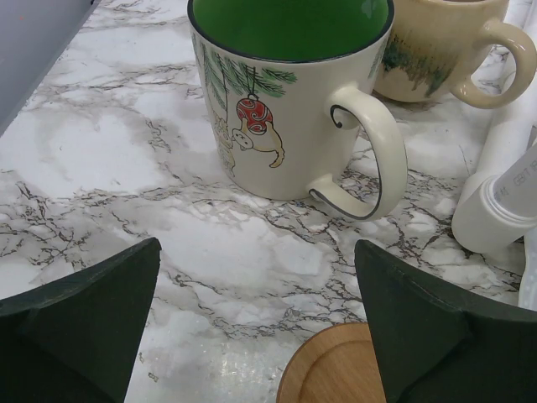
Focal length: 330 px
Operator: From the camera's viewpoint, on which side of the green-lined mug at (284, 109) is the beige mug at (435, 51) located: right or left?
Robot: right
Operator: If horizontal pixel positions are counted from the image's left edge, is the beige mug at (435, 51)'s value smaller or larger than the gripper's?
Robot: larger
